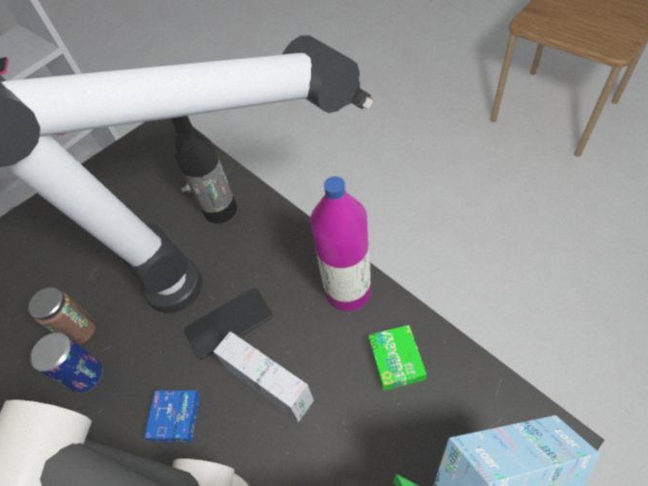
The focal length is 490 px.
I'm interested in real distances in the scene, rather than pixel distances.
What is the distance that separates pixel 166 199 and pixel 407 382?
26.43 inches

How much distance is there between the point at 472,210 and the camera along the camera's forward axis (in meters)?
1.950

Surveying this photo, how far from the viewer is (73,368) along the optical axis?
2.701ft

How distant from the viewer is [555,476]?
49.8 centimetres

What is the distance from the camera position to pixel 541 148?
82.33 inches

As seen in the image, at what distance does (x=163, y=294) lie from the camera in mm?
944

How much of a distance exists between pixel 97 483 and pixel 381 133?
6.510 feet

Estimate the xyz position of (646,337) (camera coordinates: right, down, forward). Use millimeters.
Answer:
(1040, 303, 1603)

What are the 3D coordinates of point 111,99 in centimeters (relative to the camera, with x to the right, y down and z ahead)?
(-26.0, -17.5, 60.3)

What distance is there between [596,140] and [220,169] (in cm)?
177.0

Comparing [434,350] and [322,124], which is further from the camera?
[322,124]

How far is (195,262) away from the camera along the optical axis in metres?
1.021

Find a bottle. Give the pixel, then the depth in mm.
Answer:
[342,246], 744 mm

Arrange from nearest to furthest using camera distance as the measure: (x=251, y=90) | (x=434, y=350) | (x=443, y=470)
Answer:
1. (x=443, y=470)
2. (x=251, y=90)
3. (x=434, y=350)

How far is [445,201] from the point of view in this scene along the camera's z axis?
6.527 feet

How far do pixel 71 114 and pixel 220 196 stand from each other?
1.435ft

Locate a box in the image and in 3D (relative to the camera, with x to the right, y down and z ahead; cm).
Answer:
(396, 358), at (12.3, 19.4, 83.6)

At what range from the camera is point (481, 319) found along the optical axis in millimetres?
1692

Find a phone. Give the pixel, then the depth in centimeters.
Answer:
(226, 320), 93.0 centimeters
